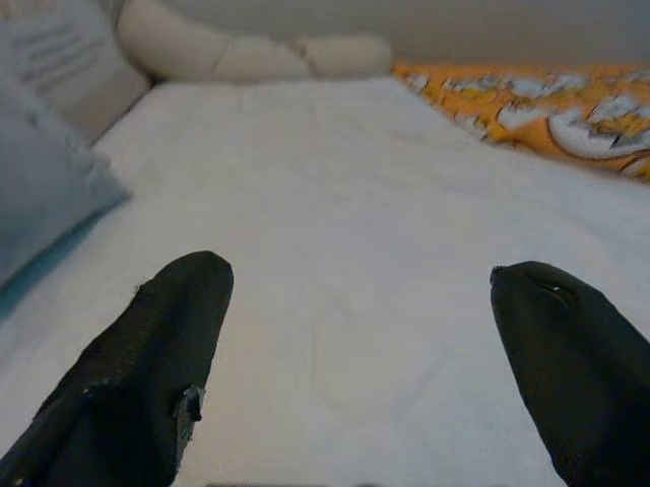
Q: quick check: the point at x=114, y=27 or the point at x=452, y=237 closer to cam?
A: The point at x=452, y=237.
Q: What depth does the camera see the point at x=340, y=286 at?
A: 17 inches.
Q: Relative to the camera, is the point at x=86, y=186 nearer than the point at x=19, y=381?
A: No.
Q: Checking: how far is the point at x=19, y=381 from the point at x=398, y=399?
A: 12 inches.
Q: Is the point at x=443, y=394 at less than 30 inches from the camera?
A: Yes.
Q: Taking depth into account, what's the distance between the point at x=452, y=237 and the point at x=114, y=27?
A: 40 inches.
